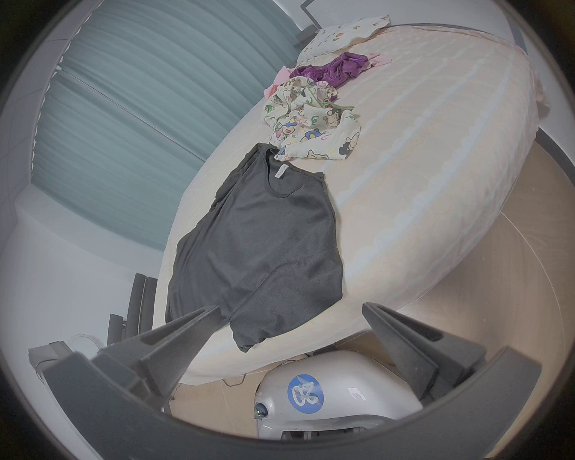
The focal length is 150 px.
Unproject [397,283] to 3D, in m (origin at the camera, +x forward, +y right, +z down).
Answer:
(0.140, 0.118, 0.057)

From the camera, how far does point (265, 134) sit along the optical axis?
48.2 centimetres

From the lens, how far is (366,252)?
0.15 m

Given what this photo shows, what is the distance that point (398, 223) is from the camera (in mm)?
137

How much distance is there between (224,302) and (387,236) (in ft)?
0.87

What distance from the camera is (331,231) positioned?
0.17 metres

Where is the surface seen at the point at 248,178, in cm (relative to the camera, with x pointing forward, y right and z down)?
(36.4, -9.4, -12.6)

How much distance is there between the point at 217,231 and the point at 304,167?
0.865 feet

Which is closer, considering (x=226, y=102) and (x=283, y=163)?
(x=283, y=163)

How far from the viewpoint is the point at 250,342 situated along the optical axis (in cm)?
17.6

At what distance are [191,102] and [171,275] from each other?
5.018 feet

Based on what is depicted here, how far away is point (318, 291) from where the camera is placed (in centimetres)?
15.8

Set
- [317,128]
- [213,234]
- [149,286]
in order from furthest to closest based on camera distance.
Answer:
1. [149,286]
2. [213,234]
3. [317,128]

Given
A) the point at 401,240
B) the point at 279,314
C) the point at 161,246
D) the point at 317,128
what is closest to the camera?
the point at 401,240

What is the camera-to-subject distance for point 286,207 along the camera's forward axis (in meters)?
0.25

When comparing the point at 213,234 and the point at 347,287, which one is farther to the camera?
the point at 213,234

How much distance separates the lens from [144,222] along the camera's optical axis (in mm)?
1654

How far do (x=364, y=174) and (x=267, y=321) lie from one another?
8.81 inches

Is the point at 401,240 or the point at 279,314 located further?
the point at 279,314

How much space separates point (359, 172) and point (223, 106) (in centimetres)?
166.3

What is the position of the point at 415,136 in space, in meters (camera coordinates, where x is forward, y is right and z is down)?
(0.150, 0.170, -0.124)

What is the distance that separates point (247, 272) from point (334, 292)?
13.9cm

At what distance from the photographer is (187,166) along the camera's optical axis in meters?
1.46
